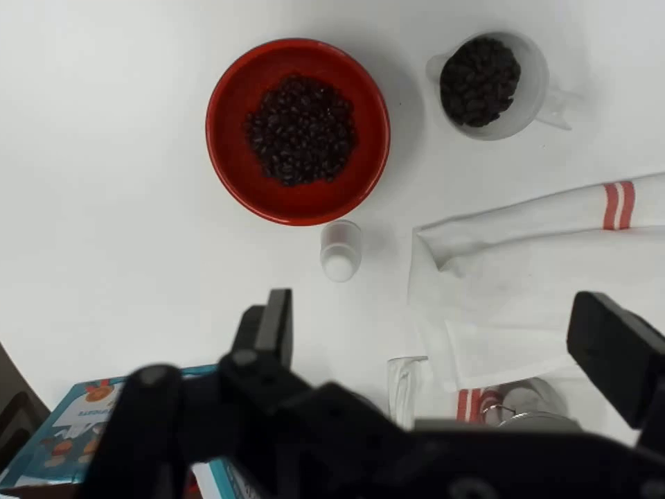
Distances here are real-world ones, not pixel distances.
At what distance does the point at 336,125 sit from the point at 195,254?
0.21 m

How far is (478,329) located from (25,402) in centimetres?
131.0

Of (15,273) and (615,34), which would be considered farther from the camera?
(15,273)

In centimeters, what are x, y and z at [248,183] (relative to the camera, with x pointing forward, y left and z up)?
(48.5, 8.0, 6.3)

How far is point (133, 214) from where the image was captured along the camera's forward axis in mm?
540

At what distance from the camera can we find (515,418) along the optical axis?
517mm

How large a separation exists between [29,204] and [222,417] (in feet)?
1.75

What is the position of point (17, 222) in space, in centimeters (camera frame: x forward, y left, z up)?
(55.1, 34.1, 2.9)

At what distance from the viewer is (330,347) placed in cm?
58.7

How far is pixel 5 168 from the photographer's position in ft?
1.74

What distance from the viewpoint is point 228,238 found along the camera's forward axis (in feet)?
1.78

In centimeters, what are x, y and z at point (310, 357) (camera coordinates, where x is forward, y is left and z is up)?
(59.5, 2.6, -12.7)

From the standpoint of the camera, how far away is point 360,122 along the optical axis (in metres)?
0.48

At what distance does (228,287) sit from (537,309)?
1.082 ft

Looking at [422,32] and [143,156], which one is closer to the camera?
[422,32]

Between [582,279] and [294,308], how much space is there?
302 millimetres

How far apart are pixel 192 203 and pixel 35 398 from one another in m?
1.18

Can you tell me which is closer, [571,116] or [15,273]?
[571,116]

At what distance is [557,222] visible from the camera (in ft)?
1.65

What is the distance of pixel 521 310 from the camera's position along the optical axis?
0.52 m

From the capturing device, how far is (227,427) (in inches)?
4.44

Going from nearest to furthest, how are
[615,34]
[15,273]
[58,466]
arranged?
[615,34] → [58,466] → [15,273]

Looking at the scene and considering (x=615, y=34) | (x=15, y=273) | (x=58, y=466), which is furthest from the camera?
(x=15, y=273)
